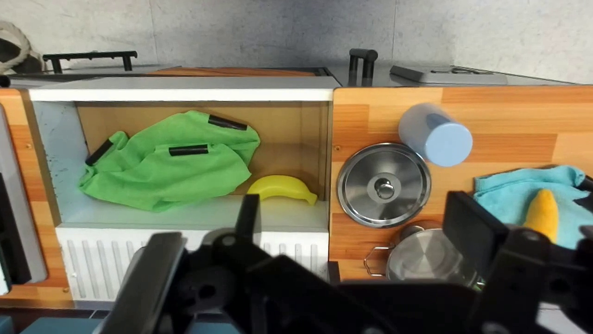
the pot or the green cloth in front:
The pot
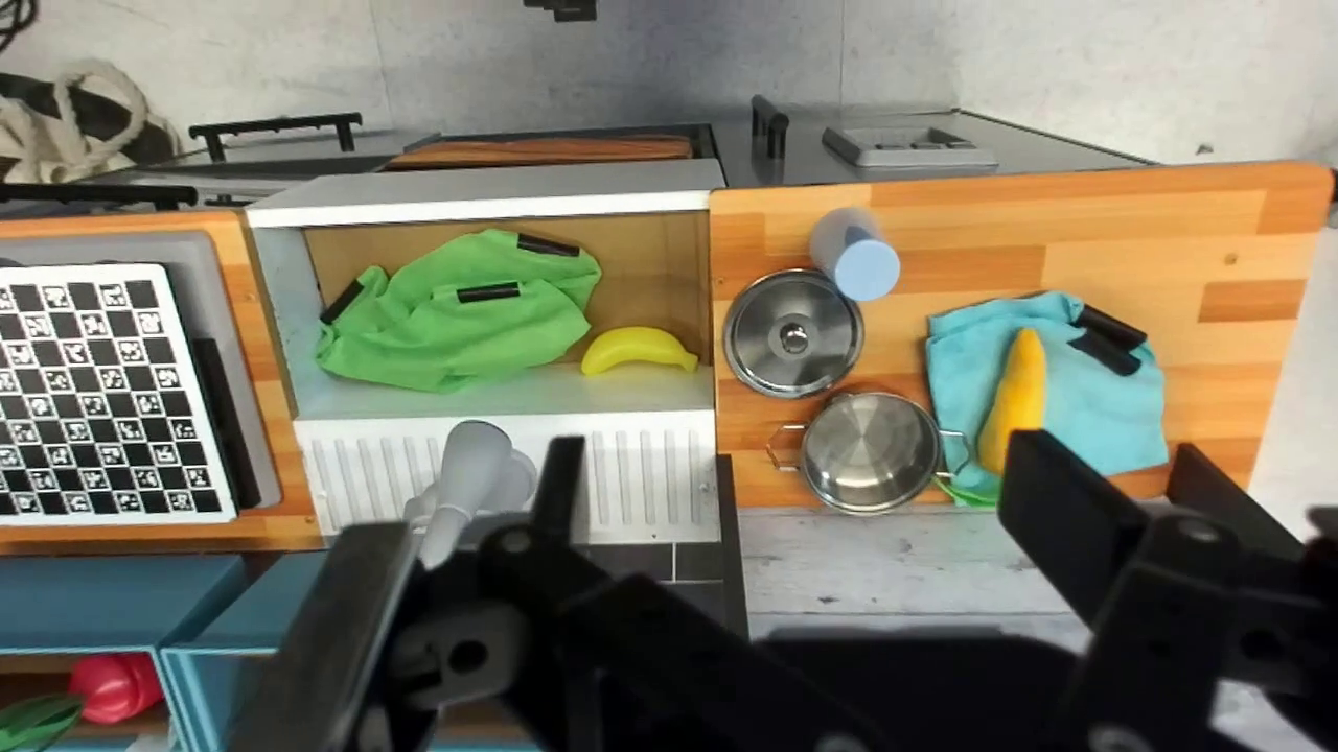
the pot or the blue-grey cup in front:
The blue-grey cup
